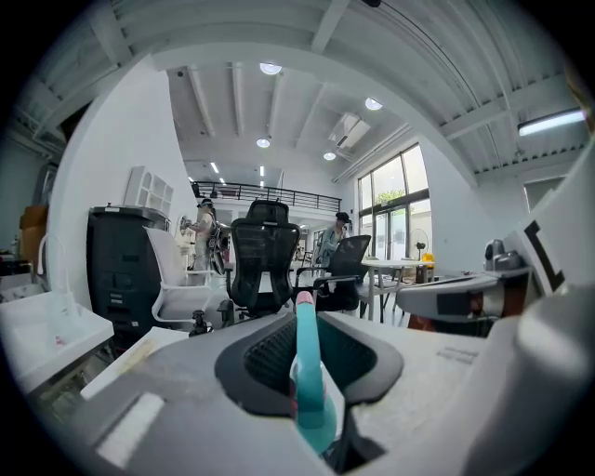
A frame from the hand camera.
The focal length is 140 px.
Let me know the depth of pixel [307, 127]. (Unit: meters) No need to be exact. Roughly 4.3 m from the viewpoint.
is pixel [183, 165] behind pixel [320, 161] depth-wise
Answer yes or no. no
Please compute the straight-line distance between pixel [307, 127] and pixel [325, 166]. (Unit: meters) No need to be exact. Approximately 2.1 m.
Depth to pixel [246, 168], please. (Unit: meters) No need to be exact. Roughly 6.0 m from the viewpoint.
